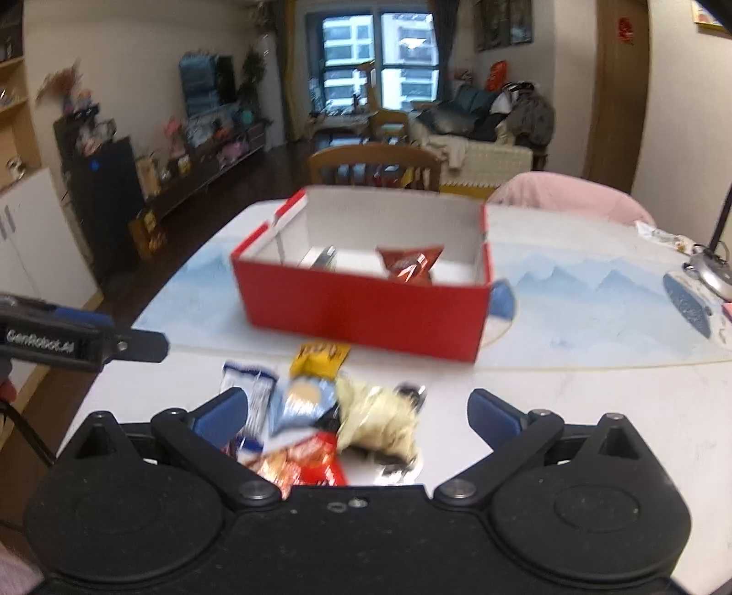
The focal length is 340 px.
### Work out whether the orange-red packet at (307,467) or the red cardboard box at (366,307) is the more distant one.
The red cardboard box is the farther one.

### Please identify which of the pale yellow bag at (380,419) and the point at (263,412) is nearest the camera.
The pale yellow bag at (380,419), by the look of it.

### Could you figure out which of the yellow packet at (320,357) and the point at (495,156) is farther away?
The farther one is the point at (495,156).

### How distant is the light blue cookie packet at (304,398) from the yellow packet at (320,357) in mm?
I'd say 49 mm.

### Distance of the red snack bag at (410,263) from camera < 970 mm? Return a boolean.
True

### The point at (290,98) closer than the light blue cookie packet at (304,398)? Return a boolean.
False

